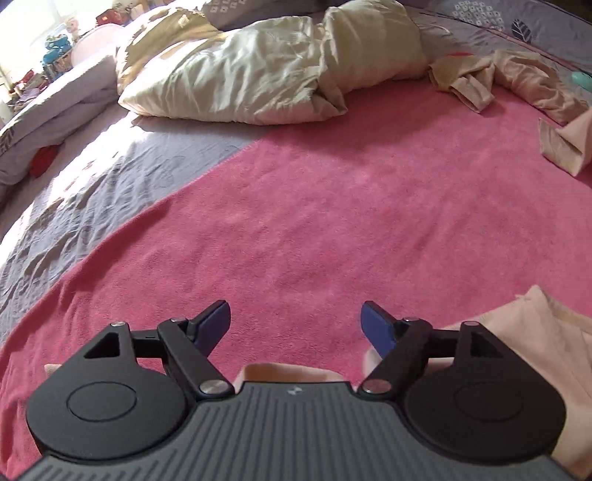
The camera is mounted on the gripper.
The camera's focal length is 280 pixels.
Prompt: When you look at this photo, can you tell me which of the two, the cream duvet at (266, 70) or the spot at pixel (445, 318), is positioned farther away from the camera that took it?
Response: the cream duvet at (266, 70)

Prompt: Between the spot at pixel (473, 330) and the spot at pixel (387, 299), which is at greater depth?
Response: the spot at pixel (387, 299)

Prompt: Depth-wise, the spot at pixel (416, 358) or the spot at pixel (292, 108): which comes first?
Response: the spot at pixel (416, 358)

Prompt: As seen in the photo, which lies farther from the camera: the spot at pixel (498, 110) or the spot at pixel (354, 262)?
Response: the spot at pixel (498, 110)

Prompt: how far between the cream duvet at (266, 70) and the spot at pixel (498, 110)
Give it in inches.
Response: 12.5 inches

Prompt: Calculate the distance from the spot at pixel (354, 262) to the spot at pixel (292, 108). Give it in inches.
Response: 7.1 inches

